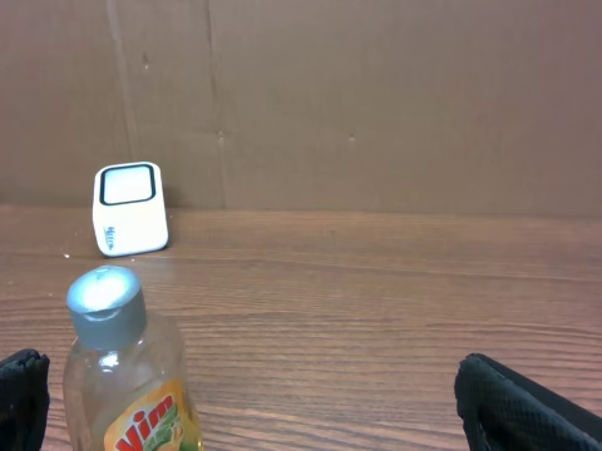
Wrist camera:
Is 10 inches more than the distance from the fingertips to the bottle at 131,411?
Yep

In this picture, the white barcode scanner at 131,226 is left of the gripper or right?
Left

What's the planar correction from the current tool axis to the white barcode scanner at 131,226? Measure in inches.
6.6 inches left / 5.6 inches down

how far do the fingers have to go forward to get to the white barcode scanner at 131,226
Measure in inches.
15.4 inches

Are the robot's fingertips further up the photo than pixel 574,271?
Nope

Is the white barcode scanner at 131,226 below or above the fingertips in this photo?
Above

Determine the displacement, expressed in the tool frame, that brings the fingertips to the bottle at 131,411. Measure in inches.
2.3 inches left / 3.1 inches down / 2.2 inches forward

